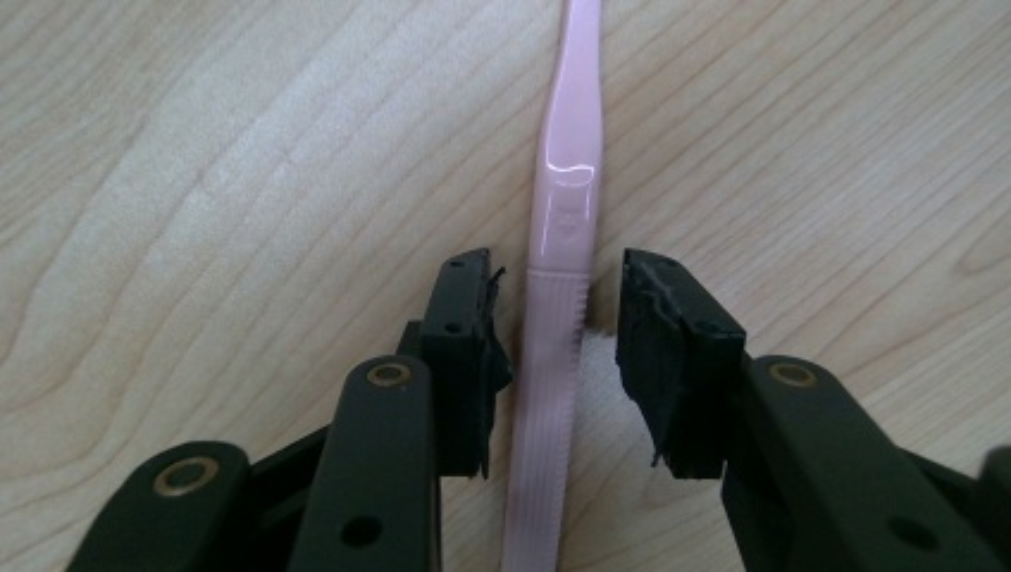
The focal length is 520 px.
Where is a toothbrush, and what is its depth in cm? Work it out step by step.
Position in the image: (563, 225)
Edges: (528, 283), (587, 289)
Size in pixels = sqrt((587 - 528)^2 + (289 - 283)^2) = 59 px
Actual size ≈ 1.2 cm
Distance = focal length * actual size / size in pixels = 520 * 1.2 / 59 = 10.6 cm
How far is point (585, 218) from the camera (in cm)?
10.1
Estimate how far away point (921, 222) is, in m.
0.112
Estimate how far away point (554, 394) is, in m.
0.109
